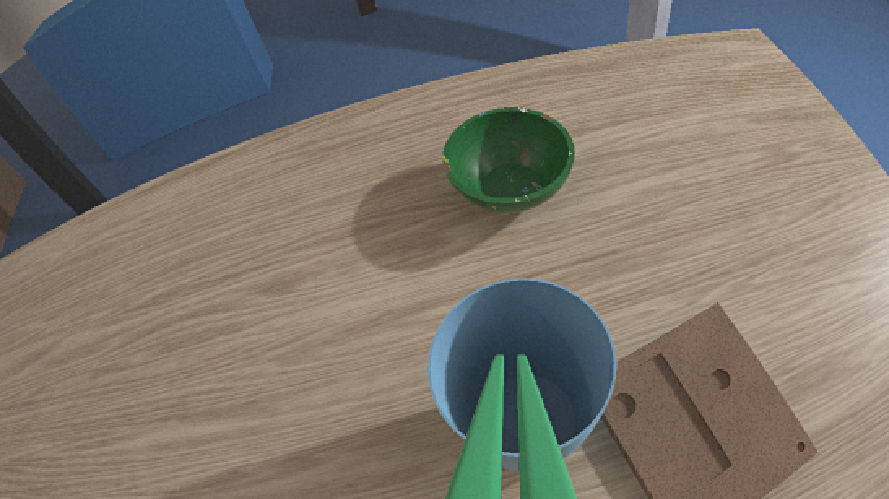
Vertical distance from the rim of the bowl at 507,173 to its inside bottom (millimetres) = 36
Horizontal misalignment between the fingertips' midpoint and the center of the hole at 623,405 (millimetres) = 60
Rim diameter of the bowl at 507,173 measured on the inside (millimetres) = 83
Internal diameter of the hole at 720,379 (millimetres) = 13
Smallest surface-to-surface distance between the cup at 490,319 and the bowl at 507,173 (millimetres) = 97
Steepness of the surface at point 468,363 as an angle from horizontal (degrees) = 86
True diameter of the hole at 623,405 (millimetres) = 15
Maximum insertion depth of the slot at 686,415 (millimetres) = 3
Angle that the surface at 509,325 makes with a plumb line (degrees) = 3
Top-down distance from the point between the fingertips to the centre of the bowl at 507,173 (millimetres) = 183
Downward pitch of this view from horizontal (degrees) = 56
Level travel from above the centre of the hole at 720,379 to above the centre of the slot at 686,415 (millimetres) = 32
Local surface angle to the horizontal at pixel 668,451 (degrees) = 0
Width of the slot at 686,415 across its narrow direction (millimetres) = 16
